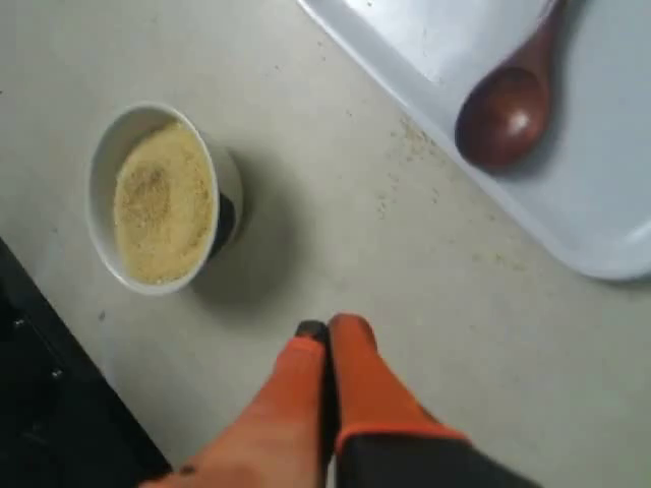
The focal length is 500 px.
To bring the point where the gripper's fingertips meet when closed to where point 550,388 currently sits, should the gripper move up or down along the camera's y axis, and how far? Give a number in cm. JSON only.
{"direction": "down", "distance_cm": 4.8}

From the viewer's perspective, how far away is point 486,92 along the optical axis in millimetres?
246

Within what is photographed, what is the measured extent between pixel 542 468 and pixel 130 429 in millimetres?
329

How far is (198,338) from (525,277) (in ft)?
0.805

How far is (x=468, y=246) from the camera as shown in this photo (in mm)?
267

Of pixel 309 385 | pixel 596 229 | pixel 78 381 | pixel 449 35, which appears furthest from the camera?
pixel 78 381

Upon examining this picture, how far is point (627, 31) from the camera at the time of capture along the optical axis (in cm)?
22.2

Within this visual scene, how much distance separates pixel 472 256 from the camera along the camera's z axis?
10.49 inches

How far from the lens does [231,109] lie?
1.164 ft

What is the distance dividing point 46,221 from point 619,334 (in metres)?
0.486

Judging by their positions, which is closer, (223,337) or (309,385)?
(309,385)

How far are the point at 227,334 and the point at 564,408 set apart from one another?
0.735 ft

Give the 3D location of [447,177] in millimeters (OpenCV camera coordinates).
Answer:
(66, -25, 271)

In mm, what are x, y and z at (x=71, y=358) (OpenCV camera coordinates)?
(-227, 122, 456)

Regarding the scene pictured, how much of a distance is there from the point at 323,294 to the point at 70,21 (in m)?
0.350

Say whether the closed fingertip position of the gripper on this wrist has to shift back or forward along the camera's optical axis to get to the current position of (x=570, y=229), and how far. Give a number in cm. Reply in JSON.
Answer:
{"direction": "forward", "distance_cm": 11.7}

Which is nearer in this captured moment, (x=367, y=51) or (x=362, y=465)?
(x=362, y=465)

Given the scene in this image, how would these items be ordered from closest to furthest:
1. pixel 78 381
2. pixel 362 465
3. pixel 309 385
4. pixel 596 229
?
pixel 362 465, pixel 309 385, pixel 596 229, pixel 78 381

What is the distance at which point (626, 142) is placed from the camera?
0.737 feet

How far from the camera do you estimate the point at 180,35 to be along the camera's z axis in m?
0.379

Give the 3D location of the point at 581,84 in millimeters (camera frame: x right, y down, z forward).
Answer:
(118, -64, 233)

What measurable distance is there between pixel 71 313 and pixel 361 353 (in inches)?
17.93

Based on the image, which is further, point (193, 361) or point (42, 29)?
point (42, 29)

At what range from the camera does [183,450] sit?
1.317ft

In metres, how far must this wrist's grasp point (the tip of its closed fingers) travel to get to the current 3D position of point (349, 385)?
0.034

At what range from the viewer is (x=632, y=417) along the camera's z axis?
0.762 feet

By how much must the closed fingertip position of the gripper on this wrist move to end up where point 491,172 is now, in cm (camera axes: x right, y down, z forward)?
(8.2, -5.9, 13.2)
